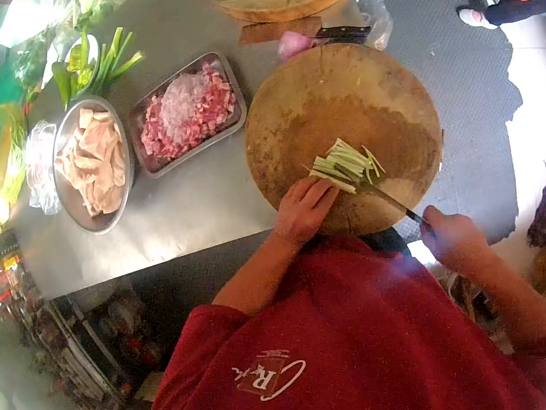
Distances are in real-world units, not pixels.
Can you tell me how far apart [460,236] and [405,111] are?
0.242 m

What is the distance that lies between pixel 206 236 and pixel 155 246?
0.168 metres

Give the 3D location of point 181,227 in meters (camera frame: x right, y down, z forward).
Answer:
(-0.246, 0.056, 0.688)

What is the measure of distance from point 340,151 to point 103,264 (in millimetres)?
824

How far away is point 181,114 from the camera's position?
0.526 metres

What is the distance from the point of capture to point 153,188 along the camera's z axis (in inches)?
26.65

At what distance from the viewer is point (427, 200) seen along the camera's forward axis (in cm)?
117.9

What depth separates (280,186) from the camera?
0.514m

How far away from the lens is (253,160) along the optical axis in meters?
0.510

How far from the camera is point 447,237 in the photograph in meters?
0.329

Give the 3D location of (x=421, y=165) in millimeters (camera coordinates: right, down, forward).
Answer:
(267, -76, 436)

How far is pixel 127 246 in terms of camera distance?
727mm

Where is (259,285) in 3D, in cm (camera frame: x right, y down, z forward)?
(-2.4, 12.5, 41.0)

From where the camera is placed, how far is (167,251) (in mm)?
706

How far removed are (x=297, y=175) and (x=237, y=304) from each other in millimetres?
256

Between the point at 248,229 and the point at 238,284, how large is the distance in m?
0.268

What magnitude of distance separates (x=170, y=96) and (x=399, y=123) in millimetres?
454

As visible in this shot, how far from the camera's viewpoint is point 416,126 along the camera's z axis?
42.5 cm
